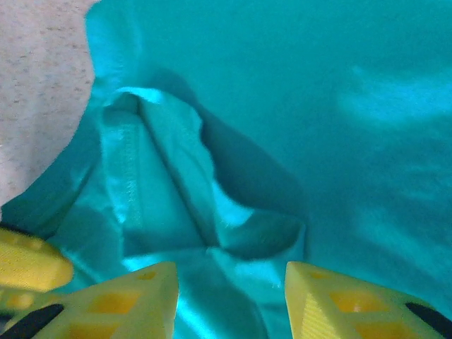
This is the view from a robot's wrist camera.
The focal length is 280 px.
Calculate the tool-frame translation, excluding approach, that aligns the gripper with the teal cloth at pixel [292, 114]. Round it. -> Right by 3 centimeters and up by 4 centimeters.
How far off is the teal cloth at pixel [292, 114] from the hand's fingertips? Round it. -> Roughly 7 centimeters.
